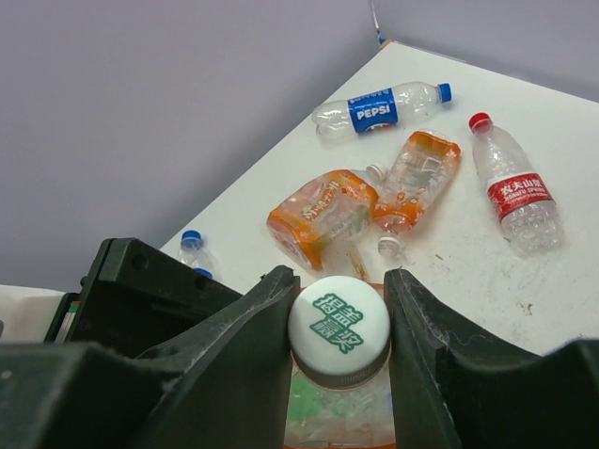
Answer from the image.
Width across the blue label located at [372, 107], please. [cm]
approximately 5cm
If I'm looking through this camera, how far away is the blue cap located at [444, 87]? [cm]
approximately 67cm
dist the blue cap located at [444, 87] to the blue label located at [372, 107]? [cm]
approximately 12cm
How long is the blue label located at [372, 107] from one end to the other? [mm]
approximately 75mm
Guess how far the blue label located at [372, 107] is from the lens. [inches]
approximately 26in
